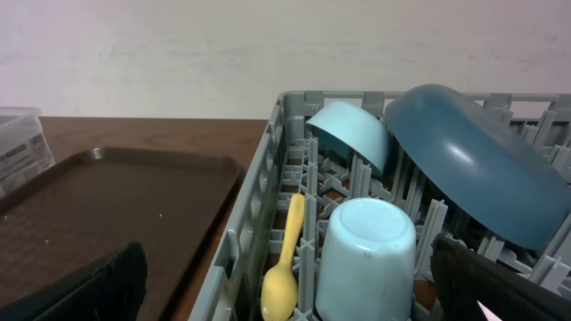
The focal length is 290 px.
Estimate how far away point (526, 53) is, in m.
0.512
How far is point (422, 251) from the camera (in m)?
0.262
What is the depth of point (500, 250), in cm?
24.4
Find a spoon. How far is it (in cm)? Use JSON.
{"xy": [280, 285], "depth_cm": 24.4}
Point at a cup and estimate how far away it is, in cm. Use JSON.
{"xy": [366, 280], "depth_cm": 18.2}
